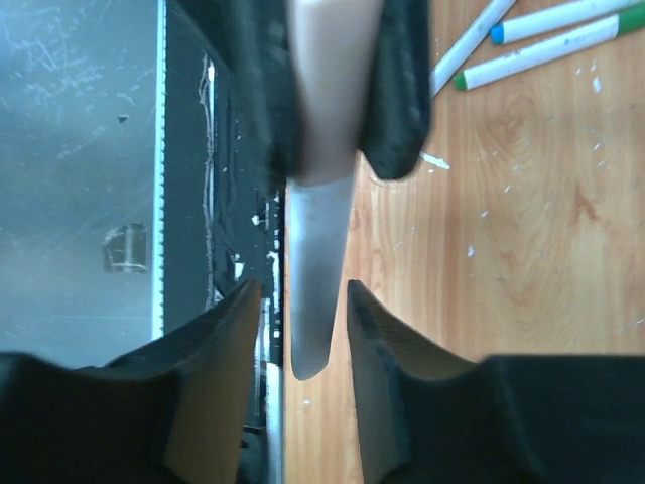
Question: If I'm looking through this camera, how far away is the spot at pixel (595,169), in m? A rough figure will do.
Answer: ~0.23 metres

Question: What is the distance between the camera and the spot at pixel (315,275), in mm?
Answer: ~95 millimetres

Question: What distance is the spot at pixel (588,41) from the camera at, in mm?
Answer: ~233 millimetres

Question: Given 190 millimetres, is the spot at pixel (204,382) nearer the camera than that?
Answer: yes

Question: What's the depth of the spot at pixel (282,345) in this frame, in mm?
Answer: ~309 millimetres

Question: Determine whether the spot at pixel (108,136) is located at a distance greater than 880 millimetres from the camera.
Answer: no

